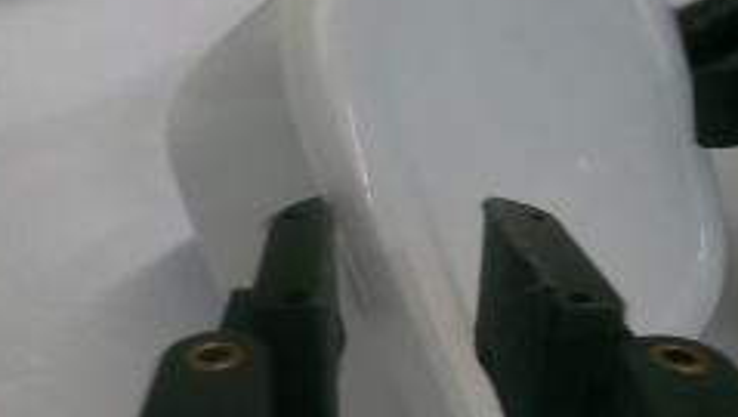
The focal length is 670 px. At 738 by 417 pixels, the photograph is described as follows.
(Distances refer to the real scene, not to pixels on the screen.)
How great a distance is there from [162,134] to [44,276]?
0.194ft

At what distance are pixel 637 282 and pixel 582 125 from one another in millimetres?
42

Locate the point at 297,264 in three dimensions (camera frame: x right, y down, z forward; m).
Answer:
(-0.009, 0.008, 0.089)

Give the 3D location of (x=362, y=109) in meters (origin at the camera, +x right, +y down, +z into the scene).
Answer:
(-0.001, -0.016, 0.114)

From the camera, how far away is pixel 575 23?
16.7 centimetres

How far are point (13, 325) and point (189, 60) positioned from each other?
0.11 meters

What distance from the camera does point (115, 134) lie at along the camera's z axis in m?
0.20

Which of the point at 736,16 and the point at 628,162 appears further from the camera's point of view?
the point at 736,16

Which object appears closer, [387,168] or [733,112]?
[387,168]

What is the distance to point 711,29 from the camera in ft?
0.63

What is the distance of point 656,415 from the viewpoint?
63mm

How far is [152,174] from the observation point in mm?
193

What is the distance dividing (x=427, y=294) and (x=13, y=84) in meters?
0.15

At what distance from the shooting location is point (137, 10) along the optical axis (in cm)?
23.0

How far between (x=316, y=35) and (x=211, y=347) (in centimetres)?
6.0

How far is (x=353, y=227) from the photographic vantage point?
0.358 feet

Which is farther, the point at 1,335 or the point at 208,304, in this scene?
the point at 208,304

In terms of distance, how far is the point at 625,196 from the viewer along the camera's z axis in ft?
0.56

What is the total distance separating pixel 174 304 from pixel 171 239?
0.067ft

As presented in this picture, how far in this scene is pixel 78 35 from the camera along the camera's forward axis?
21.3 centimetres

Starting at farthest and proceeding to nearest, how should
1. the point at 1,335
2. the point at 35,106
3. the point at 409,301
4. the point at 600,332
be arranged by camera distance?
the point at 35,106
the point at 1,335
the point at 409,301
the point at 600,332

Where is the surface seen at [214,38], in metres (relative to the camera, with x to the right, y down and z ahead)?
(-0.053, -0.058, 0.238)

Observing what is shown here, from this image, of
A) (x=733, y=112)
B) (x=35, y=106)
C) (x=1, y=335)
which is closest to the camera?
(x=1, y=335)
